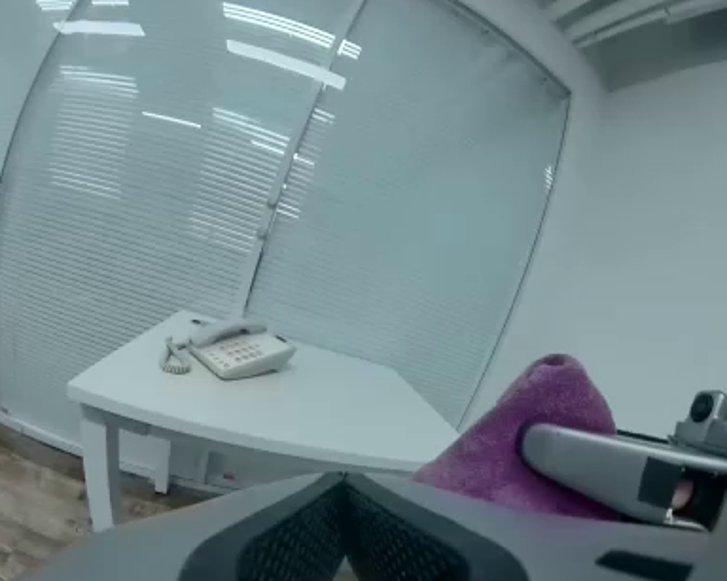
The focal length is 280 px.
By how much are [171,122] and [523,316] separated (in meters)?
1.556

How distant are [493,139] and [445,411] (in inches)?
48.36

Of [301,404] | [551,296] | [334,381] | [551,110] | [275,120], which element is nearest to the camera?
[301,404]

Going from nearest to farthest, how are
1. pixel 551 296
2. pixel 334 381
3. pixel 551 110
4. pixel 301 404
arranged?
pixel 301 404 < pixel 334 381 < pixel 551 296 < pixel 551 110

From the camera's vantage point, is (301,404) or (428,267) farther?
(428,267)

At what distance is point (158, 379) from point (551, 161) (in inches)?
66.75

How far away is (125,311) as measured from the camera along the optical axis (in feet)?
2.684

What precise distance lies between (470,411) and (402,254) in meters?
0.806

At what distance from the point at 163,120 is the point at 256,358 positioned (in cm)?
88.9

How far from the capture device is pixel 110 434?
1.131 ft

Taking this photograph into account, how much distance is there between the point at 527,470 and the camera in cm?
11.5

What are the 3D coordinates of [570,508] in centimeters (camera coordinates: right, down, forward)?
(10.4, 10.1, 9.8)

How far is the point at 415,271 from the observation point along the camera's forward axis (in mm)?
1102

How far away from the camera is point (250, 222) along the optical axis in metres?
0.917

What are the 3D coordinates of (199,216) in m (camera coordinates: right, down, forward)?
(-0.536, -0.259, 0.869)

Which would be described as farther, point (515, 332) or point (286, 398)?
point (515, 332)

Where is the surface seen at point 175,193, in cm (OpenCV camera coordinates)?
(-61.5, -33.9, 83.7)

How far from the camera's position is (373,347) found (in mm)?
1094

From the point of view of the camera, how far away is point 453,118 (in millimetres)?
1076

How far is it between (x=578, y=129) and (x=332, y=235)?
1.335m

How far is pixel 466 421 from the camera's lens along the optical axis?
4.036 ft

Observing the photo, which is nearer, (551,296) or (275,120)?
(275,120)

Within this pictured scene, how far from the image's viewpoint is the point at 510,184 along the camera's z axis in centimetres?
117.5
